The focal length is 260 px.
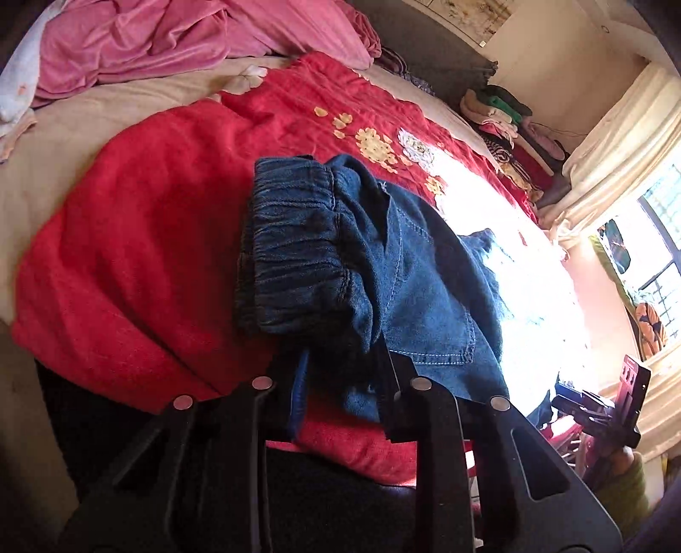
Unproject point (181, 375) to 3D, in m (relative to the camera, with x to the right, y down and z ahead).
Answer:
(-0.072, 0.047, 0.097)

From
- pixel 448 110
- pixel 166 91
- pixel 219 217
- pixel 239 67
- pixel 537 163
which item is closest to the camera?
pixel 219 217

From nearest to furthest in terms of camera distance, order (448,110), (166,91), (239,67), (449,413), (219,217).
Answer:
(449,413)
(219,217)
(166,91)
(239,67)
(448,110)

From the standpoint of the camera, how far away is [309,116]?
0.888 ft

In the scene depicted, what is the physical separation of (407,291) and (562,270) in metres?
0.649

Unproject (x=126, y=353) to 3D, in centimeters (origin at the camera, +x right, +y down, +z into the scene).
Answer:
(-9.8, 3.7, 8.6)

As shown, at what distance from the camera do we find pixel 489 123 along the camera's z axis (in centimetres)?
138.4

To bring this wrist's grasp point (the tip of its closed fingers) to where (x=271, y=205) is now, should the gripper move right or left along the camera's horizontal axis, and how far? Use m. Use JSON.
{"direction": "left", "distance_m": 0.029}

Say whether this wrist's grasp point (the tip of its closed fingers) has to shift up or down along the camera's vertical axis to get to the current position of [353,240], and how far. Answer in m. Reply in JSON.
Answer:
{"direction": "up", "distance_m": 0.048}

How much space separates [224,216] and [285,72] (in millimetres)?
281

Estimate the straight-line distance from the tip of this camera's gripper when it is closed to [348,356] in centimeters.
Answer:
2.5

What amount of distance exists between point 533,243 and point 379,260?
0.556 metres

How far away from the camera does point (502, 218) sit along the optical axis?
0.439 metres

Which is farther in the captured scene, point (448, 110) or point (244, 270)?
point (448, 110)

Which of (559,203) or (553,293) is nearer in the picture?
(553,293)

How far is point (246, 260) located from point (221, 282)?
2.0 cm

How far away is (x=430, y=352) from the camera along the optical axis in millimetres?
137

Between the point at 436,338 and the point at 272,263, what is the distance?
0.329 feet

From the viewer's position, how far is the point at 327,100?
297mm

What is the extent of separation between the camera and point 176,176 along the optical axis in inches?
5.37

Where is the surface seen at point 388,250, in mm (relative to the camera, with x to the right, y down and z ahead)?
(24, -11, 130)

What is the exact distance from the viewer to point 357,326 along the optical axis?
9.7 centimetres

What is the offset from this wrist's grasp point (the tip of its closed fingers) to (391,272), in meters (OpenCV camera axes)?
(0.026, -0.035, 0.000)

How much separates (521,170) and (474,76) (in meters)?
0.860

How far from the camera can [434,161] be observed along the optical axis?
382 millimetres

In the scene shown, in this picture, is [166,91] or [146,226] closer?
[146,226]

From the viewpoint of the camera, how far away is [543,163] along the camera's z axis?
57.67 inches
